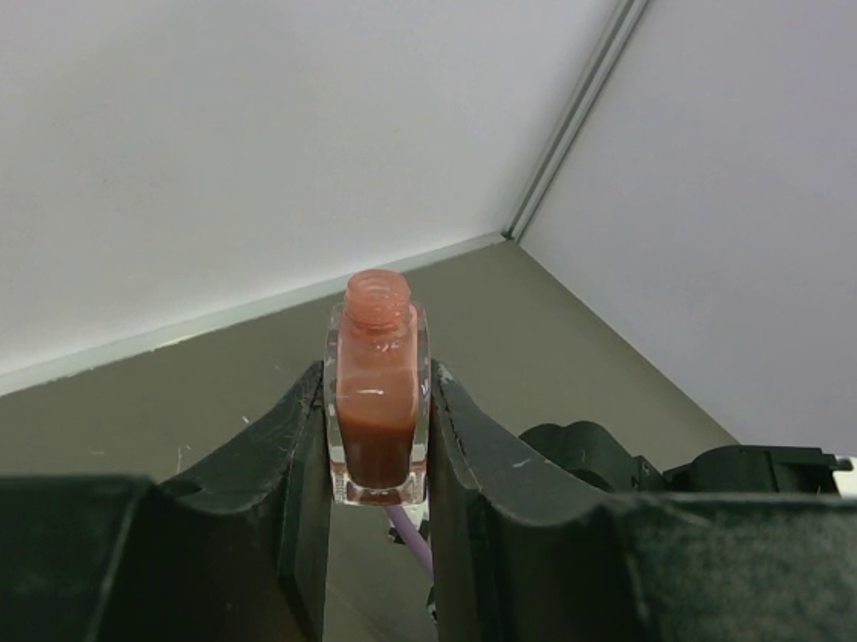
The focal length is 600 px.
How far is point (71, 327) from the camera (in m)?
0.582
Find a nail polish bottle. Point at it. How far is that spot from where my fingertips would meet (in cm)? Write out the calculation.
Where the fingertips would meet: pixel (379, 376), depth ~ 14.9 cm
Nail polish bottle: pixel (376, 358), depth ~ 11.3 cm
Ahead = object depth - fingertip depth = 11.3 - 14.9 = -3.6 cm
Right of the fingertips ~ -0.1 cm
Down from the fingertips ~ -0.8 cm
Straight-line distance = sqrt(ahead**2 + right**2 + down**2) = sqrt((-3.6)**2 + (-0.1)**2 + (-0.8)**2) = 3.7 cm
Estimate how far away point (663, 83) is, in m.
0.769
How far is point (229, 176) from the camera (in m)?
0.579
